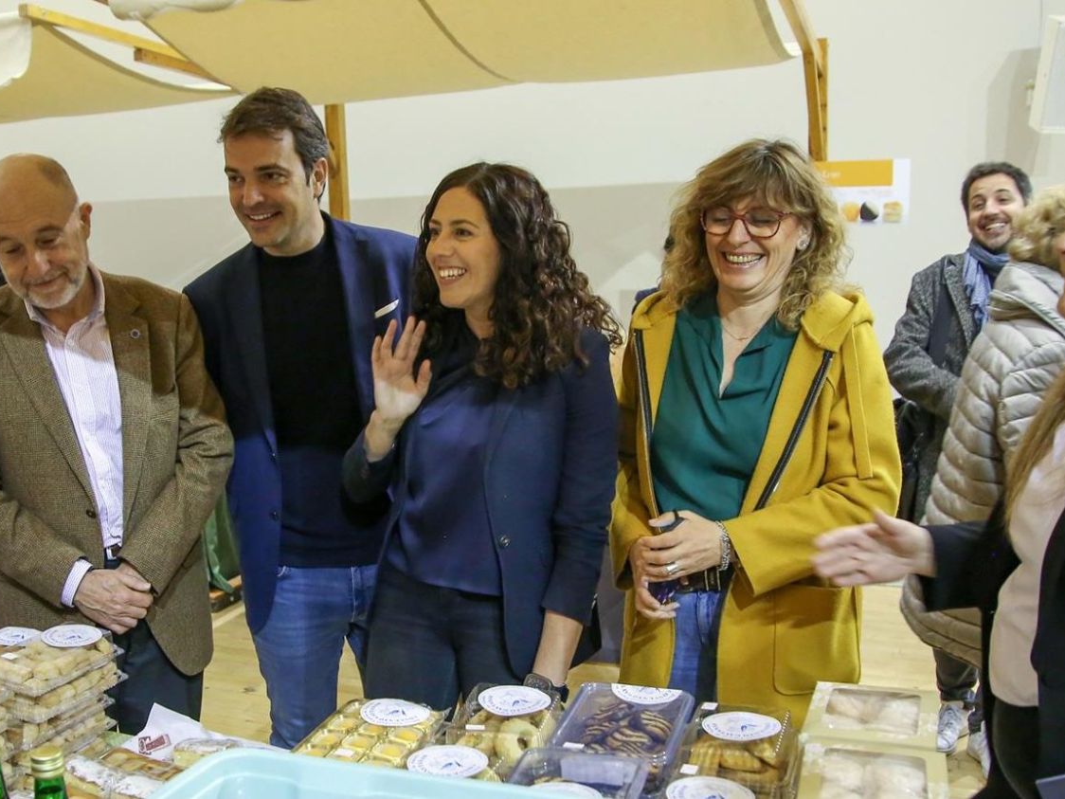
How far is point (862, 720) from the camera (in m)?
1.437
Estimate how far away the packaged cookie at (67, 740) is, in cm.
164.6
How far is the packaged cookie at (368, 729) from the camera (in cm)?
146.0
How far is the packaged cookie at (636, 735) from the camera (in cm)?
143.8
